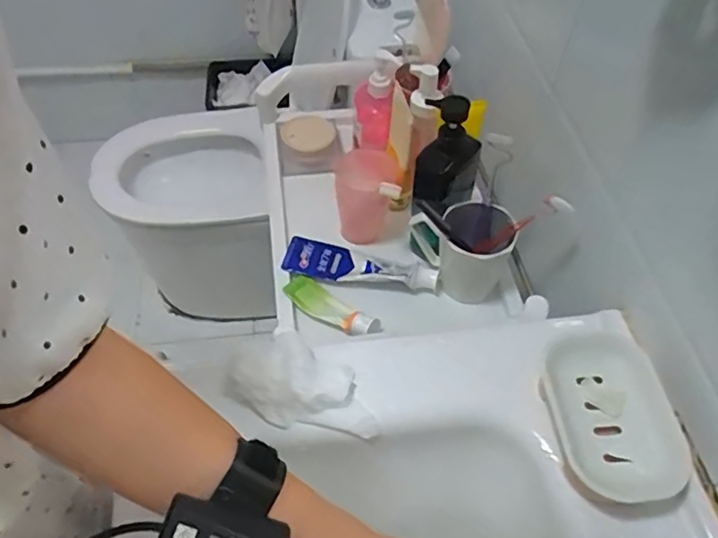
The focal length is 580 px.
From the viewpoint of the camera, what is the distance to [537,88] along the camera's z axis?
716 millimetres

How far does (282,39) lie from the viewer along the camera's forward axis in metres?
1.400

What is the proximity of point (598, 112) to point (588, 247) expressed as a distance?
164 mm

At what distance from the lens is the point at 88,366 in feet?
1.070

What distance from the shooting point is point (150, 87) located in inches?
65.13

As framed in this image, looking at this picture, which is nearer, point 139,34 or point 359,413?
point 359,413

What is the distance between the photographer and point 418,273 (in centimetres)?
70.6

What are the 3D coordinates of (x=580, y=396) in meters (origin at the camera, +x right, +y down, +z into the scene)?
(0.194, 0.111, 0.509)

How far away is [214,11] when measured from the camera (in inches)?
59.65

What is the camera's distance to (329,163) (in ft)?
2.661

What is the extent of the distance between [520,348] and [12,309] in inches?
16.40

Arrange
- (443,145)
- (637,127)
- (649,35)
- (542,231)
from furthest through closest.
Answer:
(542,231)
(443,145)
(637,127)
(649,35)

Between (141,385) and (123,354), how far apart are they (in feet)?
0.072

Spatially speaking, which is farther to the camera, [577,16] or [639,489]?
[577,16]

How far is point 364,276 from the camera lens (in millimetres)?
716

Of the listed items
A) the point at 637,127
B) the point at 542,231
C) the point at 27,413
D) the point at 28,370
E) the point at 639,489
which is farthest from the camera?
the point at 542,231

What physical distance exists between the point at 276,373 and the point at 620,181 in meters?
0.405

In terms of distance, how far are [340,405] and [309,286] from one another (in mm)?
234

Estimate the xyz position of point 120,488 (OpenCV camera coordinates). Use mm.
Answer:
(-141, 130, 344)

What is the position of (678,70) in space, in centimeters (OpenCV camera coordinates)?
(27.0, -16.9, 49.3)

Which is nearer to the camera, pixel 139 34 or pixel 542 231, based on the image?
pixel 542 231

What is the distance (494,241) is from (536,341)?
0.592 ft

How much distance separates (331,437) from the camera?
514 millimetres
